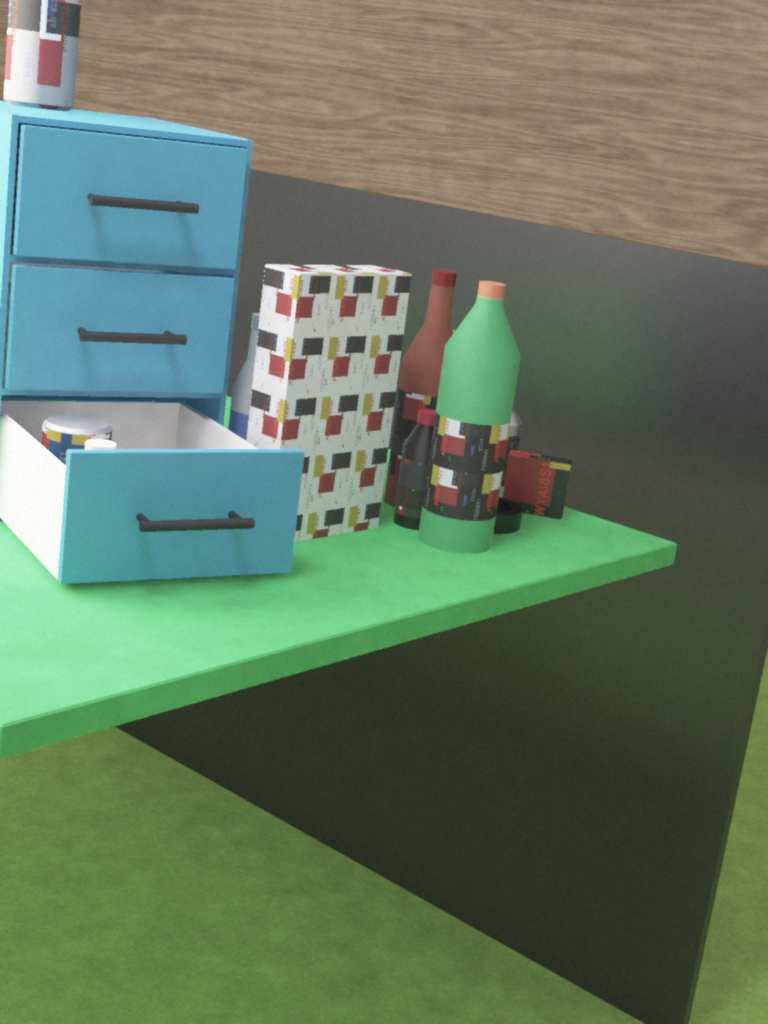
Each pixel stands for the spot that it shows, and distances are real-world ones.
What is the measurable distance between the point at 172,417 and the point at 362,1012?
1.067 meters

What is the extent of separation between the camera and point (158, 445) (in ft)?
5.929

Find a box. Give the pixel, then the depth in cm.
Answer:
(330, 385), 168.2 cm

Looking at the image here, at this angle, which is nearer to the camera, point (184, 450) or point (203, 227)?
point (184, 450)

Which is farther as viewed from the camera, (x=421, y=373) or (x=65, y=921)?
(x=65, y=921)

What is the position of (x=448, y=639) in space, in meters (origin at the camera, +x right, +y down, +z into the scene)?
(0.111, 0.219, 2.583)

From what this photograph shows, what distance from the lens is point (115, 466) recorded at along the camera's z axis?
4.741 feet

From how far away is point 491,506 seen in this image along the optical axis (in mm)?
1757

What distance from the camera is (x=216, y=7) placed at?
16.303ft

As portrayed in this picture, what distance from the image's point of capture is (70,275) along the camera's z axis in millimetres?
1590

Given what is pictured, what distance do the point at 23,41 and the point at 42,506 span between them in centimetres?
58.2

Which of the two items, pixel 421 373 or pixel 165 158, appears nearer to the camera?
pixel 165 158

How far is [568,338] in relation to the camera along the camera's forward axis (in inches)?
92.42

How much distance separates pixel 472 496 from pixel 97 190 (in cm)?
53.9

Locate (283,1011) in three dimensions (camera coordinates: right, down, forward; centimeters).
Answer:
(-15.5, 77.1, 231.8)

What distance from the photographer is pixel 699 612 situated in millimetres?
2254

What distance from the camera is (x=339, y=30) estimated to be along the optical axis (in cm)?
481.0

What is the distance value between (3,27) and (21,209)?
4.145m
